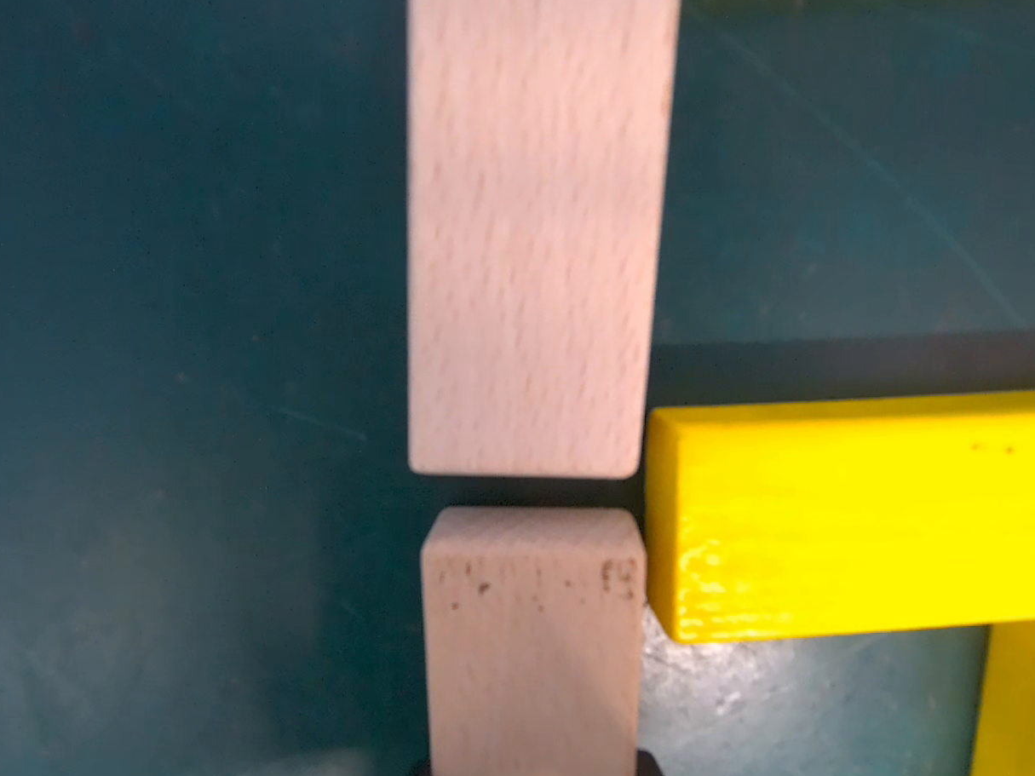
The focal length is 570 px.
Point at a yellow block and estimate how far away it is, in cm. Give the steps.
Location: (968, 509)
Edge pixels: (973, 395), (984, 622)
Size in the image = √((984 - 973)² + (622 - 395)²) = 227 px
Actual size ≈ 3.1 cm
Depth = focal length × actual size / size in the image = 570 × 3.1 / 227 = 7.8 cm
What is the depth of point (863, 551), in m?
0.079
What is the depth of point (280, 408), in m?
0.080
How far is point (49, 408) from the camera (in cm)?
7.8
